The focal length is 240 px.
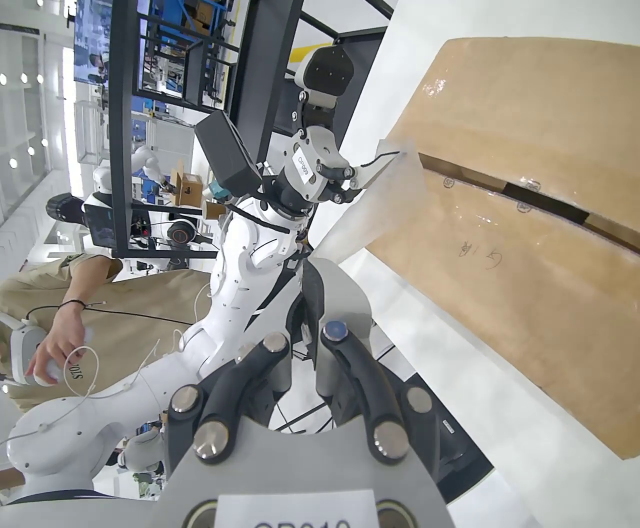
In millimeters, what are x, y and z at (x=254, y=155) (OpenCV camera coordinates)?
(-159, -328, 713)

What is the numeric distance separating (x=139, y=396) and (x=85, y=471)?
121 mm

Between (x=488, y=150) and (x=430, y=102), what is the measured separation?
0.298 feet

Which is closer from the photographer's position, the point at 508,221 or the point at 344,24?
the point at 508,221

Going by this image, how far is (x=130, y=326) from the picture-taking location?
73.6cm

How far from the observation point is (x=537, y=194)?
0.181 metres

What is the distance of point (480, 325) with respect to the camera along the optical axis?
21.6cm

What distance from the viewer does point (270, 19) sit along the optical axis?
626 mm

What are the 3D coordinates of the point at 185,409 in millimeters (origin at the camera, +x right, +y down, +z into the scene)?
(-33, 39, 67)

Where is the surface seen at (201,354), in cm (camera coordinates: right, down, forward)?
(-20.6, 17.2, 48.0)

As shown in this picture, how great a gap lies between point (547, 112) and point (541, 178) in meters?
0.054

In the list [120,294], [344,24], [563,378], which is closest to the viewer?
[563,378]

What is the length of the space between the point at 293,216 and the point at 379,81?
430 mm

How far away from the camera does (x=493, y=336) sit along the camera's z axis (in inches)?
8.15

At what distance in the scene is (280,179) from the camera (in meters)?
0.300

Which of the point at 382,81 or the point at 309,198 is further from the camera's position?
the point at 382,81

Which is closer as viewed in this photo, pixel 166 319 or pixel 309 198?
pixel 309 198

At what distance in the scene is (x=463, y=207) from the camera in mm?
221

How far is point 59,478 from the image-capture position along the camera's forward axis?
307 mm

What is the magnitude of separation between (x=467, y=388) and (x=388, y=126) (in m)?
0.512

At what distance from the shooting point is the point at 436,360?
422 millimetres

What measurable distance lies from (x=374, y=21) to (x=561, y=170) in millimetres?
1690

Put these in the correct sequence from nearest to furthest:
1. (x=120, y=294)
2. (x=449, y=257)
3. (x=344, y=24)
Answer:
(x=449, y=257) → (x=120, y=294) → (x=344, y=24)
